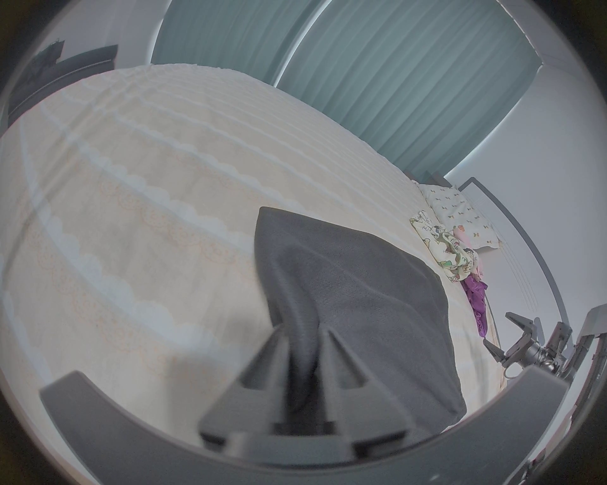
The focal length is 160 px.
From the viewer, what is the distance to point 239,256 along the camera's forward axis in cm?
11.8

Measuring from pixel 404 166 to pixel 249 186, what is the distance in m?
1.765

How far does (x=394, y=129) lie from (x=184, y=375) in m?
1.744

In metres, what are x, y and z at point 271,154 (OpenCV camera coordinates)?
(-0.048, -0.132, 0.226)

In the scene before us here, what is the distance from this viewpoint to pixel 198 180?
0.135 m

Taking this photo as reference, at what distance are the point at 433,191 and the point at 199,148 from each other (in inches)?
56.30

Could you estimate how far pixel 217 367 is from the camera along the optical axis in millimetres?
71

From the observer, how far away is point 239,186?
15.7 centimetres

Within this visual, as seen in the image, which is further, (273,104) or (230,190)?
(273,104)

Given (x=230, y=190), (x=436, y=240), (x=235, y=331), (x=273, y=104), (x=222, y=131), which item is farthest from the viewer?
(x=273, y=104)

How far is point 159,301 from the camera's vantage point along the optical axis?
0.242 ft

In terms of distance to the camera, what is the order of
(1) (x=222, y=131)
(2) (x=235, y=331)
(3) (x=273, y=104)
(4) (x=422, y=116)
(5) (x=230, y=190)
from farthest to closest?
1. (4) (x=422, y=116)
2. (3) (x=273, y=104)
3. (1) (x=222, y=131)
4. (5) (x=230, y=190)
5. (2) (x=235, y=331)

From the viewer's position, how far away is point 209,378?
0.065 metres

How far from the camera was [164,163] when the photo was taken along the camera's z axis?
123 mm

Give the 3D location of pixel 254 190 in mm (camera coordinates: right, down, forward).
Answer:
(-51, -55, 166)

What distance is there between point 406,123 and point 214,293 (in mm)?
1735

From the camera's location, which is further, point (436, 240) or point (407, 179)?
point (407, 179)

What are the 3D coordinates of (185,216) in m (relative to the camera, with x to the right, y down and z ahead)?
(-0.092, -0.021, 0.111)

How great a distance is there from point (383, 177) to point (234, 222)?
600mm

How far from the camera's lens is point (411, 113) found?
1002mm

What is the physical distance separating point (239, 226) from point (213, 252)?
0.108ft

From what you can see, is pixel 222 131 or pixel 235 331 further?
pixel 222 131

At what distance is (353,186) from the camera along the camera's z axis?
317 millimetres
